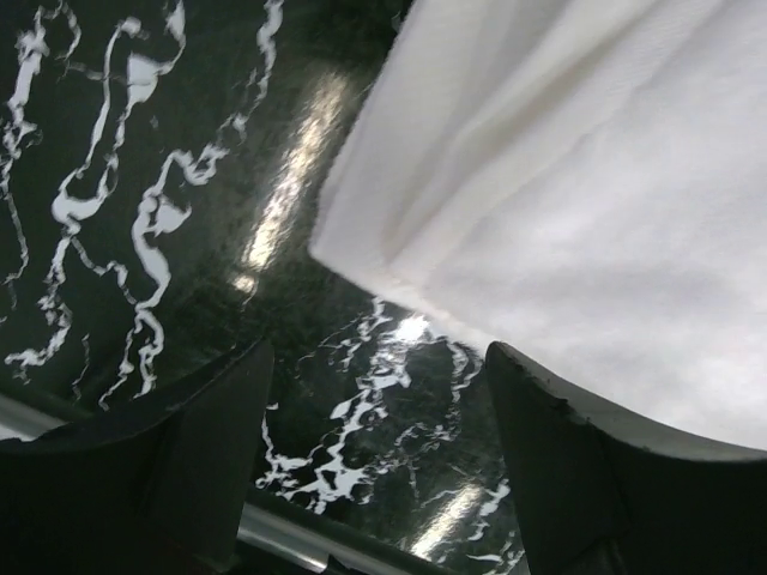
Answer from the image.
lateral correction for the white terry-cloth towel seen at (547, 185): right
the white terry-cloth towel seen at (547, 185) along-axis offset from the gripper tips: 3.2 inches
